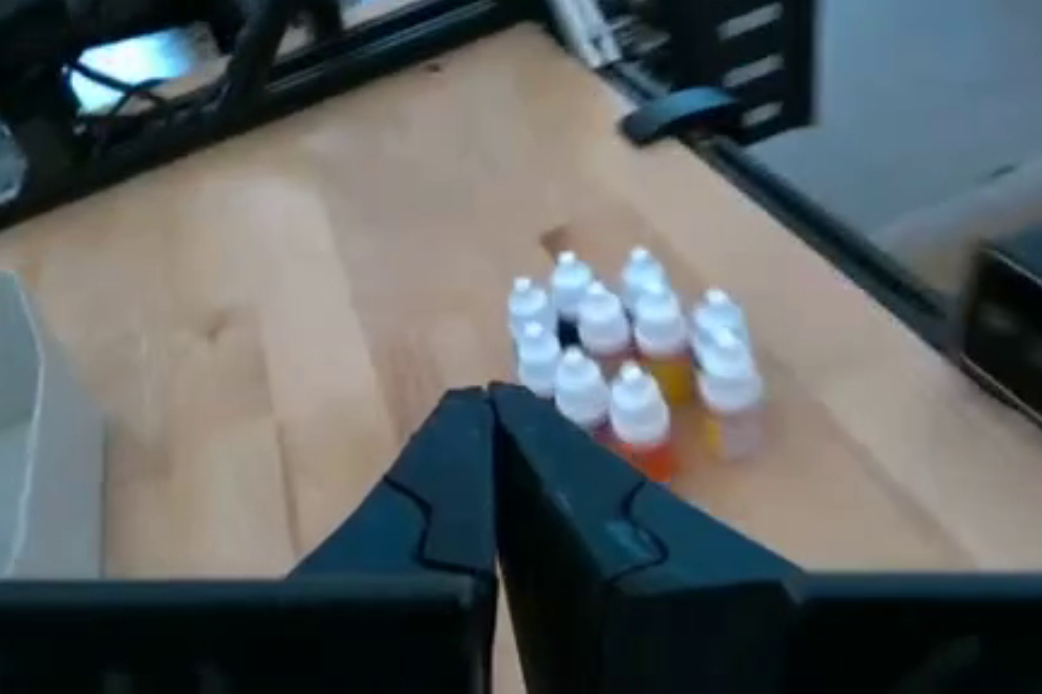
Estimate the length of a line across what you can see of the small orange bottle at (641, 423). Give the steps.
Actual size ≈ 1.7 cm
Edges: (611, 428), (668, 419)
Apparent size = √((668 − 611)² + (428 − 419)²) = 58 px
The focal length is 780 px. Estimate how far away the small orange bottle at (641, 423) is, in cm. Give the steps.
Depth = focal length × actual size ÷ apparent size = 780 × 1.7 ÷ 58 = 22.9 cm
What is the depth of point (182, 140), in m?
0.56
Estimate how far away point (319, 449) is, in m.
0.31
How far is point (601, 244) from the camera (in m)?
0.36
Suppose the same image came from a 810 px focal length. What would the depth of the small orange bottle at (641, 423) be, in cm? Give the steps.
Depth = focal length × actual size ÷ apparent size = 810 × 1.7 ÷ 58 = 23.7 cm
